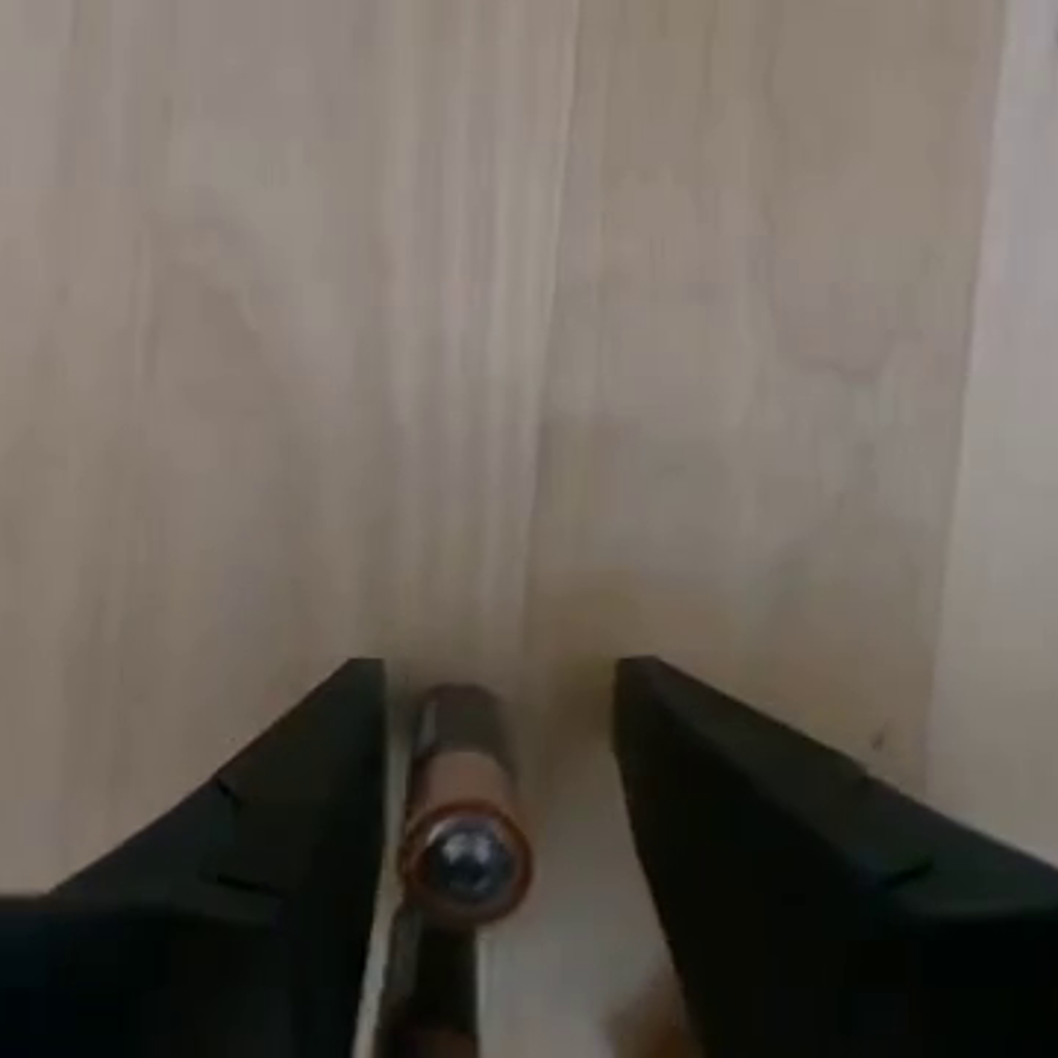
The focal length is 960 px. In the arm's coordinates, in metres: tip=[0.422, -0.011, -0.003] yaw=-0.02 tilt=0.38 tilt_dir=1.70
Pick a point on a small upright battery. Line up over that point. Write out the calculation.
Small upright battery: pixel (459, 853)
Spot straight below the gripper: (501, 695)
Error right in the image ≈ -0.005 m
Error up in the image ≈ -0.008 m
Image right, in the arm's axes = (cos(yaw), sin(yaw)) = (cos(-0.02), sin(-0.02)) = (1.000, -0.020)
Image up, in the arm's axes = (-sin(yaw), cos(yaw)) = (0.020, 1.000)
Move = error right · image right + error up · image up = -0.005 · (1.000, -0.020) + (-0.008) · (0.020, 1.000) = (-0.005, -0.008) m
Goal = tip + move = (0.422, -0.011) + (-0.005, -0.008) = (0.417, -0.019) m
Length of the move = √((-0.005)² + (-0.008)²) = 0.009 m
Lined up to begin with (within 0.02 m)? 0.009 < 0.02, so yes
